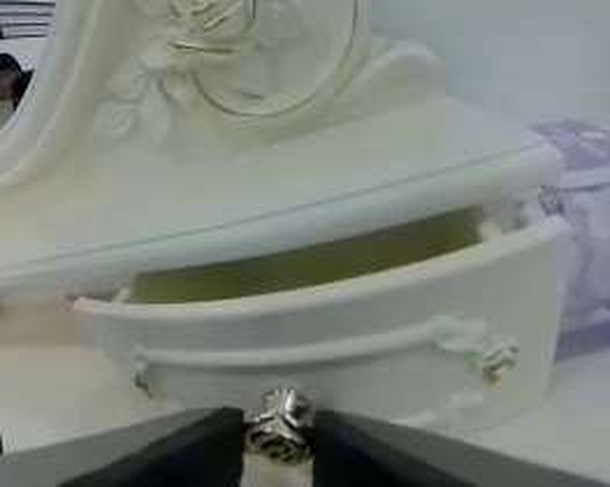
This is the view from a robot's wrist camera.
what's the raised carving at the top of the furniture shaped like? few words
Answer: A rose with leaves
Please determine how far apart point (x=3, y=427) and the small curved drawer at (x=339, y=309) are. Use millimetres. A rough figure will do. Reply in plain English.
Answer: Roughly 266mm in a straight line.
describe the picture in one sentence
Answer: A dark two-fingered gripper is at the metallic knob of a partly open white drawer in an ornate piece of furniture, with a purple and white package off to the right.
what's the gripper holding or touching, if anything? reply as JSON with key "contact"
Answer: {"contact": "shiny metallic knob"}
What is the range offset of point (x=3, y=427) behind point (x=592, y=158) in millimetres? A rough figure will do. Reply in plain English.
Answer: About 51mm.
What is the distance between the camera and the small curved drawer at (x=339, y=309) in millimetres? A rough figure will do. Reply in plain English.
Answer: I'd say 99mm.
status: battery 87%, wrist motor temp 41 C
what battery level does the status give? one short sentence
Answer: The battery is at 87%.
